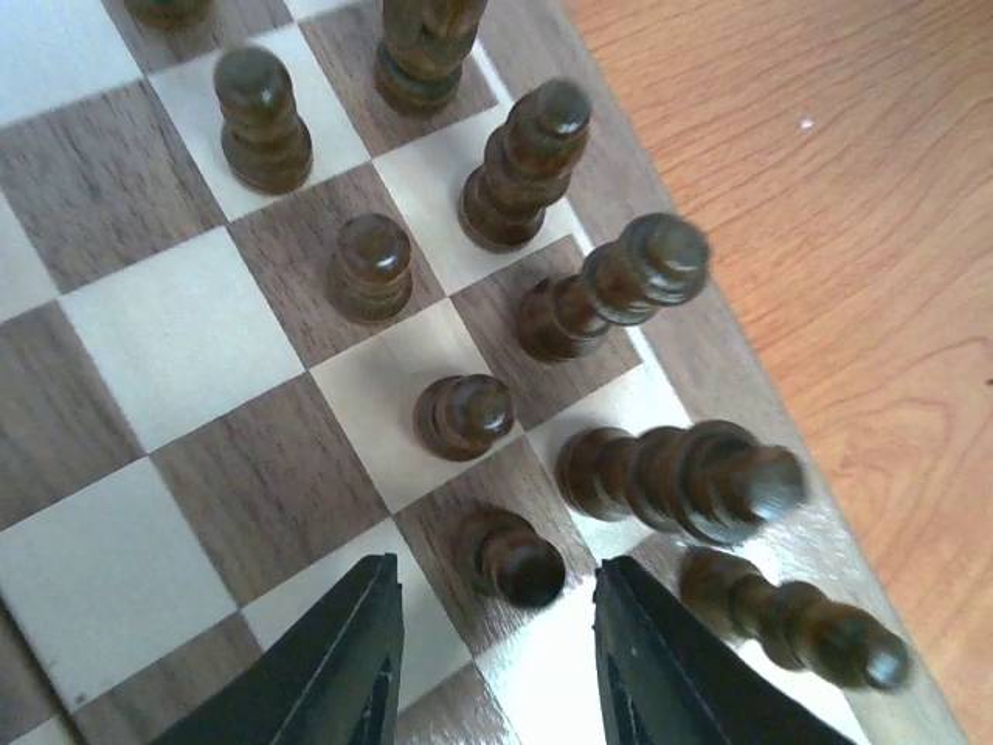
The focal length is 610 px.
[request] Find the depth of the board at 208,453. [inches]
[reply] 4 inches.
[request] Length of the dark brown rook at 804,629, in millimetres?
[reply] 43 millimetres.
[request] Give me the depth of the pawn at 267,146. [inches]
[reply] 4 inches.
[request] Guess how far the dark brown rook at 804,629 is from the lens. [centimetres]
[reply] 9 centimetres.
